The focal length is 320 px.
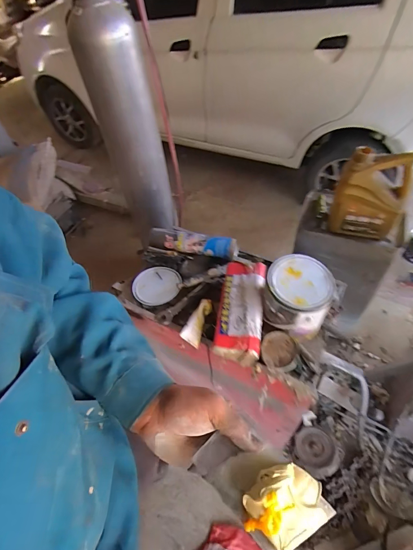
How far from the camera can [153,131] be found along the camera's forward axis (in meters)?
1.19

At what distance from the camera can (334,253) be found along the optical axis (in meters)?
1.14

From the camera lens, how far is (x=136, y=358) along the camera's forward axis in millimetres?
393

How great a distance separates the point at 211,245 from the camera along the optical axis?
95.3 cm

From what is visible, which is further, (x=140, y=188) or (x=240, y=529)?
(x=140, y=188)

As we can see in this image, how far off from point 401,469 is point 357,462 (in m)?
0.18

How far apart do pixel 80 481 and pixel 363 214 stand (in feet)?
3.47

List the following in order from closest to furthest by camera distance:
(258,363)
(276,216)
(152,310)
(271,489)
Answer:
1. (271,489)
2. (258,363)
3. (152,310)
4. (276,216)

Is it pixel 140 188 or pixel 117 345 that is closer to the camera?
pixel 117 345

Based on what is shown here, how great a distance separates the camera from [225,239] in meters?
0.94

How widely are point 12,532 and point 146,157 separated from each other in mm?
1265

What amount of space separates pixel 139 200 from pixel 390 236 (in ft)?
3.58

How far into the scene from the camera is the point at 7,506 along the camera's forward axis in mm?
207

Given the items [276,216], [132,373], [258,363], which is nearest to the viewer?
[132,373]

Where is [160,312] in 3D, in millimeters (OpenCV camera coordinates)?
(-125, 102, 859)

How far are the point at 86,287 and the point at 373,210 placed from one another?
0.94 meters

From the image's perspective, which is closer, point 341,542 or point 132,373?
point 132,373

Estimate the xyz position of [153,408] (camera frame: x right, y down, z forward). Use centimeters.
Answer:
(-6.0, 15.2, 36.0)

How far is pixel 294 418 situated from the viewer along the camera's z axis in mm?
890

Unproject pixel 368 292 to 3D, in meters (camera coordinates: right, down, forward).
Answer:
(0.635, 0.070, 1.238)

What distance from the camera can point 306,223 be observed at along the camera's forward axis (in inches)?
47.83

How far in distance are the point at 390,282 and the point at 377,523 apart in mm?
1147

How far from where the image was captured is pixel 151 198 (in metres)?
1.46
